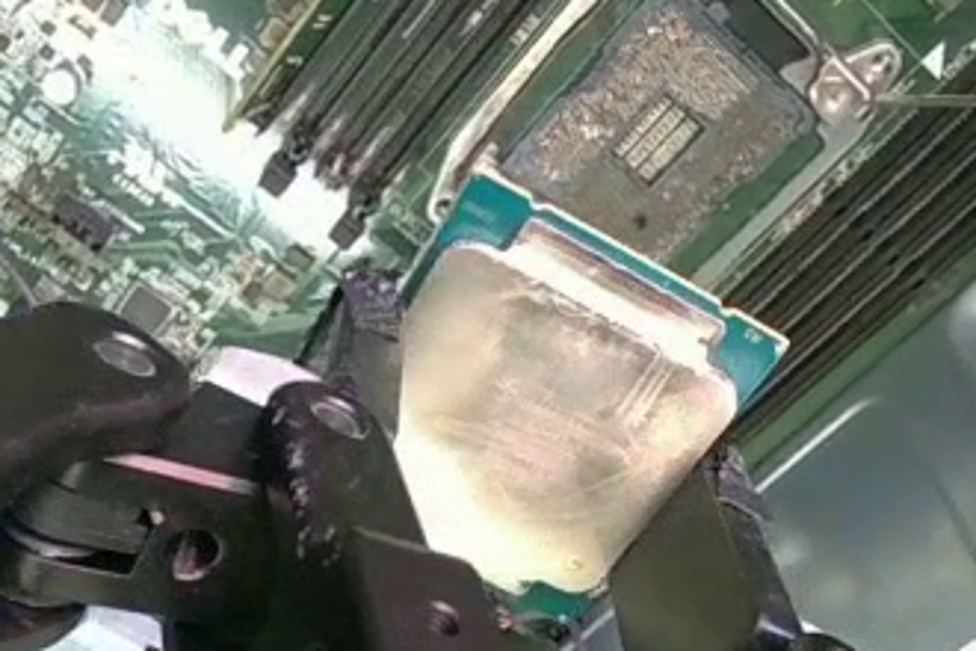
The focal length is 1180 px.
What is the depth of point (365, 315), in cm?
13.6
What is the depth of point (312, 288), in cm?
31.2
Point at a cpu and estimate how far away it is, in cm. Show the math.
Pixel: (563, 389)
Endpoints: (402, 323), (676, 487)
Apparent size = sqrt((676 - 402)**2 + (487 - 323)**2) = 319 px
Actual size ~ 4.1 cm
Distance from the camera = focal length * actual size / apparent size = 1180 * 4.1 / 319 = 15.2 cm
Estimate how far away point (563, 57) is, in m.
0.274
